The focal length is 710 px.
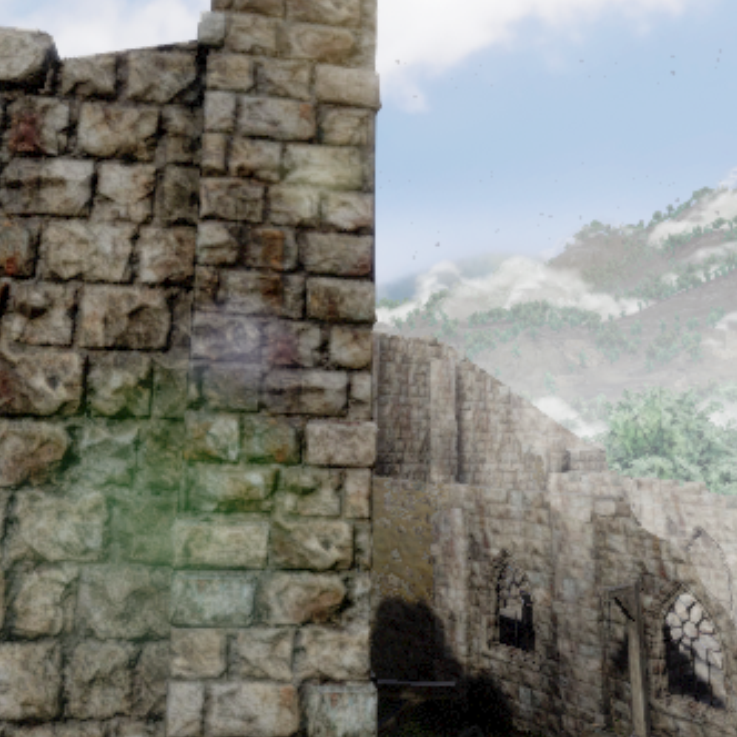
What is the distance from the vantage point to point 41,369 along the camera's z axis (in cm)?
481

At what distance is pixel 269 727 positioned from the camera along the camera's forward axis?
16.0 feet

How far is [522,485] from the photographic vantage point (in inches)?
1507

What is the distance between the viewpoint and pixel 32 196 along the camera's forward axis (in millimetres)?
4819

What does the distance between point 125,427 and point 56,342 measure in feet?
2.53

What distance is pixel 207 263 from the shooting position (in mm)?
4860

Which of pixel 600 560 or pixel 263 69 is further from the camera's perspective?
pixel 600 560

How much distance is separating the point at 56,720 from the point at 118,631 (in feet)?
2.05

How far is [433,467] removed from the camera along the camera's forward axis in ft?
109

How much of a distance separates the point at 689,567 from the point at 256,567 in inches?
748

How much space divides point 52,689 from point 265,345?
2597 mm

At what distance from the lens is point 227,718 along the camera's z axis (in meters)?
4.80

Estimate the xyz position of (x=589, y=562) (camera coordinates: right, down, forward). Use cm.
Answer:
(619, 535, 2266)

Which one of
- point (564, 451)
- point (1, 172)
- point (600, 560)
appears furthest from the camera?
point (564, 451)

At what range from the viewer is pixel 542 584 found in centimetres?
2404

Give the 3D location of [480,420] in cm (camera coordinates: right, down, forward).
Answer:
(519, 221, 3618)

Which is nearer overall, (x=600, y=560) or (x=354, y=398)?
(x=354, y=398)

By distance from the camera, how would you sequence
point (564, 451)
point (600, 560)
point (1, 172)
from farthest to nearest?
point (564, 451)
point (600, 560)
point (1, 172)

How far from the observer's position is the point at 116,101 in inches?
197

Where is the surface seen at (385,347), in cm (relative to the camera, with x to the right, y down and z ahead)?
(57, -112, 3165)

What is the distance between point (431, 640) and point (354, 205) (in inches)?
954

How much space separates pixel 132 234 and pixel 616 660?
69.8ft

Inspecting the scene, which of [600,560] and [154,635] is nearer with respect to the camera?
[154,635]
